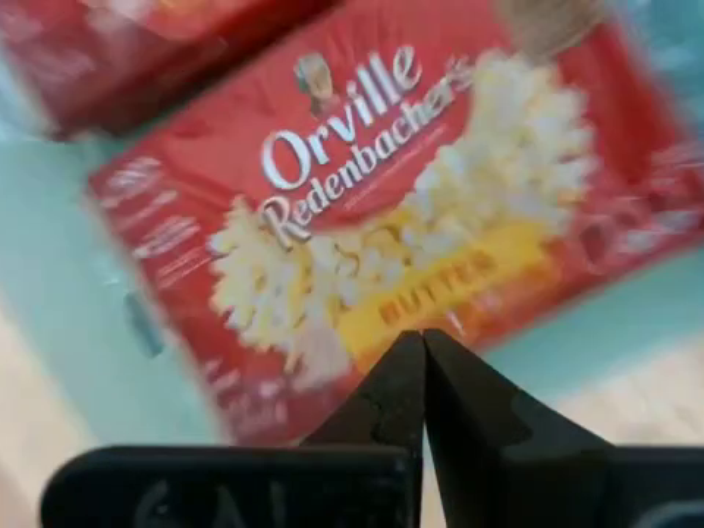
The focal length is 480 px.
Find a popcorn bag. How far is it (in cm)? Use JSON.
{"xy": [439, 167], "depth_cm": 12.8}
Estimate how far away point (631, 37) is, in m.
0.11
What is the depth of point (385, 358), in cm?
8.7
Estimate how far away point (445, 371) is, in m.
0.08
